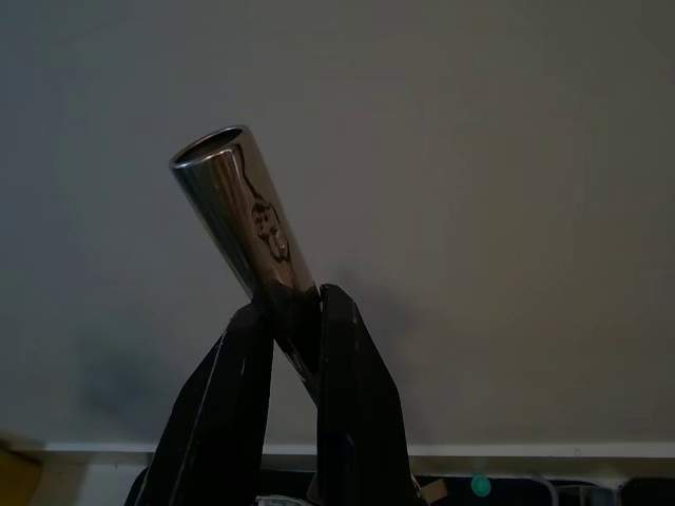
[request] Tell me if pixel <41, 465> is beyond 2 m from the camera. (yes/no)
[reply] No.
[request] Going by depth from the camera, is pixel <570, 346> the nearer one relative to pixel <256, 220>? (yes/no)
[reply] No.
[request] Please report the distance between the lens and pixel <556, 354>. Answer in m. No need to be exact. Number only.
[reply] 0.45
